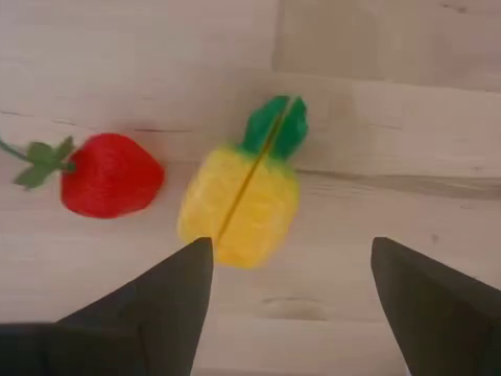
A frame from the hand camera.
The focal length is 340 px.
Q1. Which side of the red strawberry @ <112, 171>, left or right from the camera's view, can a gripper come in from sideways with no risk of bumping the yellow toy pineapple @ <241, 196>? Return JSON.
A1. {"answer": "left"}

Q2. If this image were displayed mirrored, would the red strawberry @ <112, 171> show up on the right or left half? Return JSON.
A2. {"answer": "right"}

